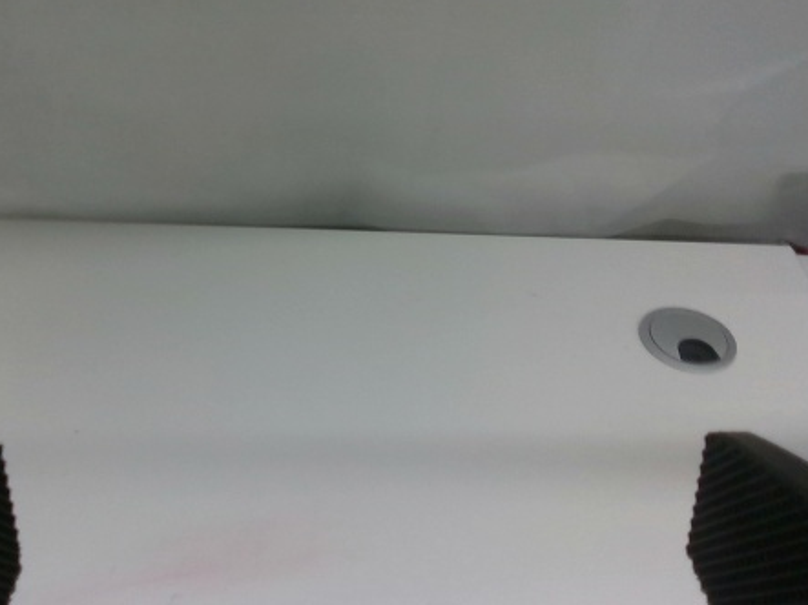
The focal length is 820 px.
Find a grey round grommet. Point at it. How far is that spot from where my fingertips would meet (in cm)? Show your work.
Where the fingertips would meet: at (366, 503), depth ≈ 11.9 cm
Grey round grommet: at (686, 339), depth ≈ 50.8 cm
Ahead = object depth - fingertip depth = 50.8 - 11.9 = 38.9 cm
Right of the fingertips ≈ 22.1 cm
Down from the fingertips ≈ 0.4 cm
Total distance = sqrt(ahead^2 + right^2 + down^2) = sqrt(38.9^2 + 22.1^2 + 0.4^2) = 44.7 cm
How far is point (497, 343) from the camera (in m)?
0.51
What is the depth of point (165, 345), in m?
0.50
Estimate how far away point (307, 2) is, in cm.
50.3
